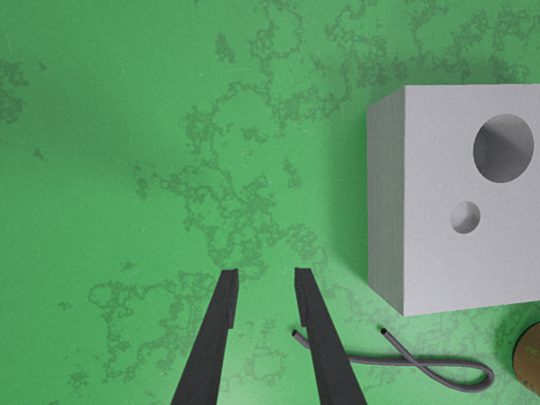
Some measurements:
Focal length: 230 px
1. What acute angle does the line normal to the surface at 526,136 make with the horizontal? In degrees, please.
0
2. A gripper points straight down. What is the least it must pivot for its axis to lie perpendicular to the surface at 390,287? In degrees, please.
90
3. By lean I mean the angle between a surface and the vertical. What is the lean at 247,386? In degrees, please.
90
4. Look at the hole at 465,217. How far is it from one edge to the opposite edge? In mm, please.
25
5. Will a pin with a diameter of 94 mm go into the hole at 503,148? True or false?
false
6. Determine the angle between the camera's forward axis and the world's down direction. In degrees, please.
8
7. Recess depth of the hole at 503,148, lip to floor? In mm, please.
34
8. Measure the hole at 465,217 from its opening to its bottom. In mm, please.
6
